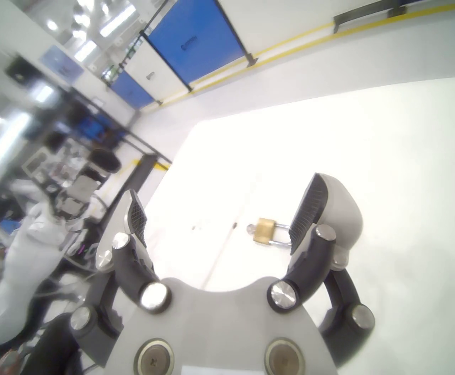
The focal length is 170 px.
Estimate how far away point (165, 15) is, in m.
2.152
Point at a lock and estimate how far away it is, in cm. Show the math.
Position in the image: (263, 232)
Edges: (267, 244), (271, 220)
Span in pixels = √((271 - 267)² + (244 - 220)²) = 24 px
Physical span ≈ 4.4 cm
Distance = focal length × physical span / span in pixels = 170 × 4.4 / 24 = 31.2 cm
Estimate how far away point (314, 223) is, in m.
0.086
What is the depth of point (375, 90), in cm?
31.5
